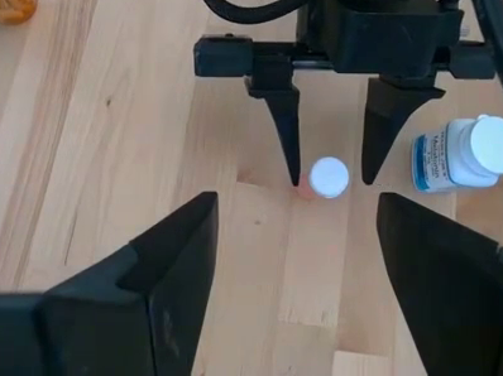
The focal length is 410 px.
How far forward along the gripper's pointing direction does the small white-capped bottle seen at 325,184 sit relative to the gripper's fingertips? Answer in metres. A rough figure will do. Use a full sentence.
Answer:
The small white-capped bottle seen at 325,184 lies ahead of the gripper tips, along the gripper axis, by 0.15 m.
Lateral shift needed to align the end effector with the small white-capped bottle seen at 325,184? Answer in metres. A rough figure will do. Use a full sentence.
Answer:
The left/right gap between the gripper fingers and the small white-capped bottle seen at 325,184 measures 0.04 m to the right.
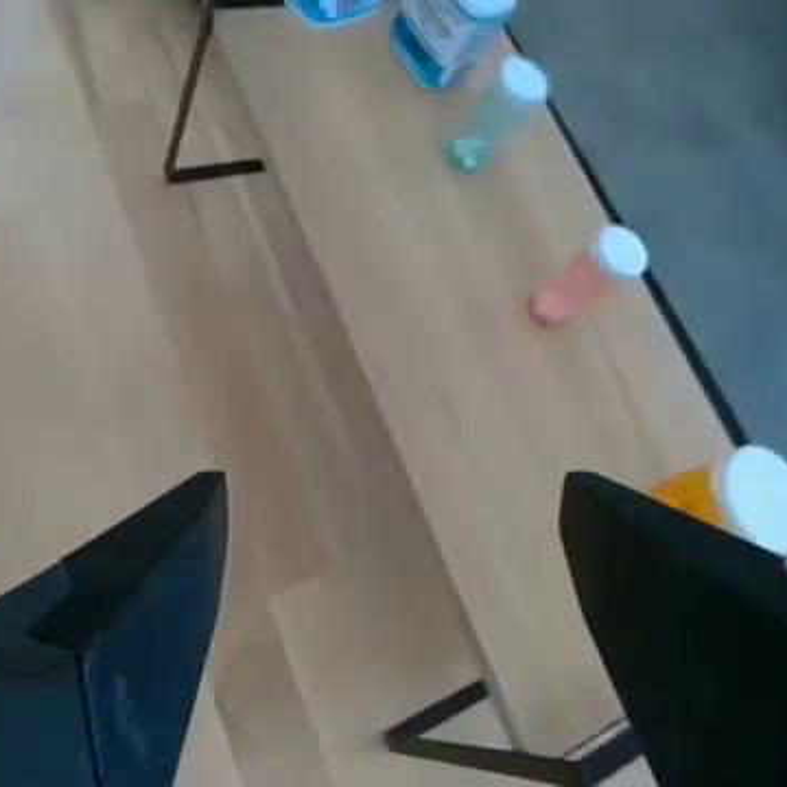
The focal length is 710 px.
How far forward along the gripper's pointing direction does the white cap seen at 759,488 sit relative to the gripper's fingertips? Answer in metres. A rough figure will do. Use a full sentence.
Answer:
The white cap seen at 759,488 lies ahead of the gripper tips, along the gripper axis, by 0.16 m.
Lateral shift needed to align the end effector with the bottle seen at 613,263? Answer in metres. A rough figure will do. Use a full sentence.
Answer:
The left/right gap between the gripper fingers and the bottle seen at 613,263 measures 0.13 m to the right.
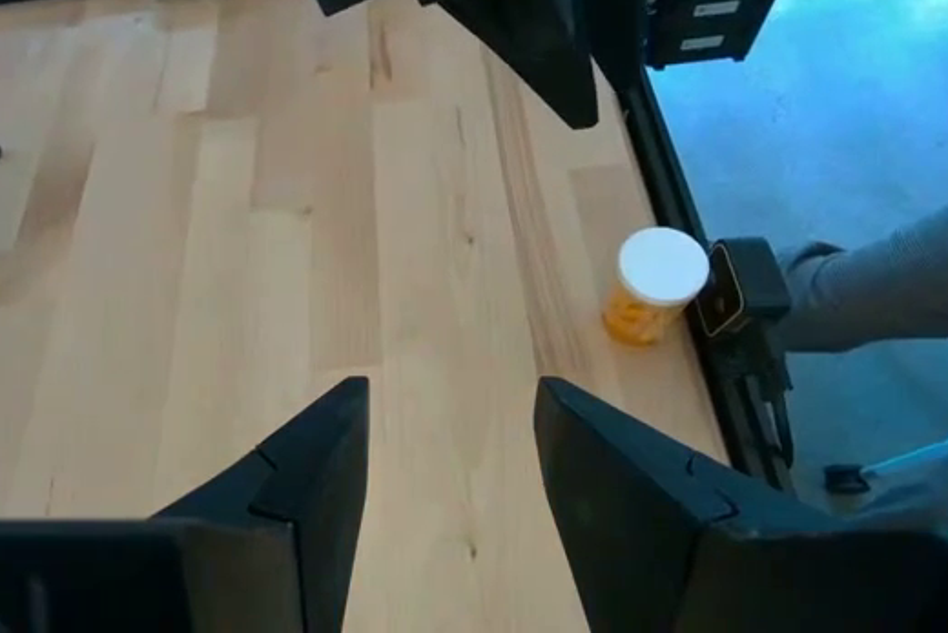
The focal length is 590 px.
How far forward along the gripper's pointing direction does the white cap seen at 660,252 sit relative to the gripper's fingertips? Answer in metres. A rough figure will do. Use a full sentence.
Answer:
The white cap seen at 660,252 lies ahead of the gripper tips, along the gripper axis, by 0.21 m.
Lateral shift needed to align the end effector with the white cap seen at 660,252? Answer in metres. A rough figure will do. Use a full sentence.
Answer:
The left/right gap between the gripper fingers and the white cap seen at 660,252 measures 0.13 m to the right.
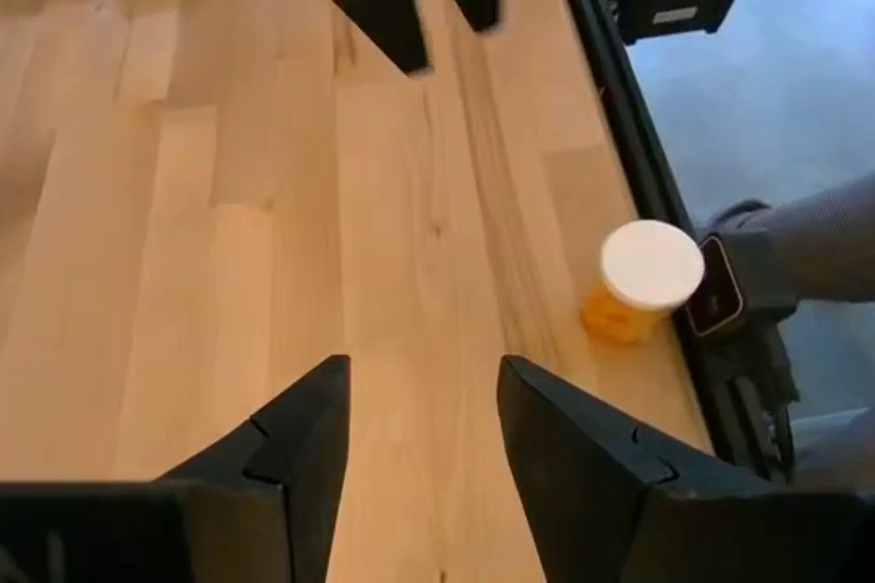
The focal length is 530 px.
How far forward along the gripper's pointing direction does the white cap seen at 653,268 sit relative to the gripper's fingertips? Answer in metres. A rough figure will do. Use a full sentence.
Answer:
The white cap seen at 653,268 lies ahead of the gripper tips, along the gripper axis, by 0.14 m.
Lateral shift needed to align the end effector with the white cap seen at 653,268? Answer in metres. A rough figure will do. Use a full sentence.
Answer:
The left/right gap between the gripper fingers and the white cap seen at 653,268 measures 0.12 m to the right.
